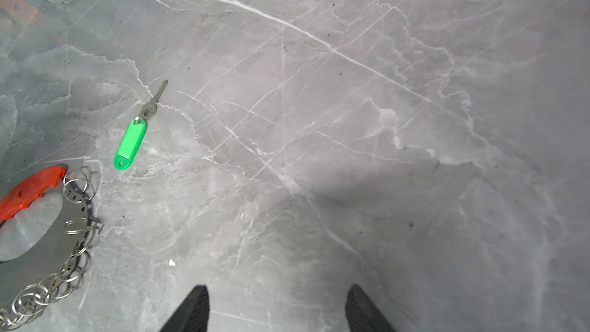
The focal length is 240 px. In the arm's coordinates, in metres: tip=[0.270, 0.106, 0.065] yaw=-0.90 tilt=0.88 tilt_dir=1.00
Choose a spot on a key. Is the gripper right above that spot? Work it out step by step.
Key: at (148, 109)
Where the gripper would land: (307, 281)
Gap right in the image ≈ -0.142 m
Gap up in the image ≈ 0.135 m
Image right, in the arm's axes = (cos(yaw), sin(yaw)) = (cos(-0.90), sin(-0.90)) = (0.622, -0.783)
Image up, in the arm's axes = (-sin(yaw), cos(yaw)) = (0.783, 0.622)
Move = gap right · image right + gap up · image up = -0.142 · (0.622, -0.783) + 0.135 · (0.783, 0.622) = (0.017, 0.195) m
New position = tip + move = (0.270, 0.106) + (0.017, 0.195) = (0.287, 0.301) m
Length of the move = √(0.017² + 0.195²) = 0.196 m
Lined up (within 0.02 m)? 0.196 ≥ 0.02, so no
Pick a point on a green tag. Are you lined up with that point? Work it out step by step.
Green tag: at (134, 133)
Where the gripper would land: (307, 281)
Gap right in the image ≈ -0.155 m
Gap up in the image ≈ 0.112 m
Image right, in the arm's axes = (cos(yaw), sin(yaw)) = (cos(-0.90), sin(-0.90)) = (0.622, -0.783)
Image up, in the arm's axes = (-sin(yaw), cos(yaw)) = (0.783, 0.622)
Move = gap right · image right + gap up · image up = -0.155 · (0.622, -0.783) + 0.112 · (0.783, 0.622) = (-0.009, 0.191) m
New position = tip + move = (0.270, 0.106) + (-0.009, 0.191) = (0.261, 0.297) m
Length of the move = √((-0.009)² + 0.191²) = 0.191 m
Lined up (within 0.02 m)? 0.191 ≥ 0.02, so no
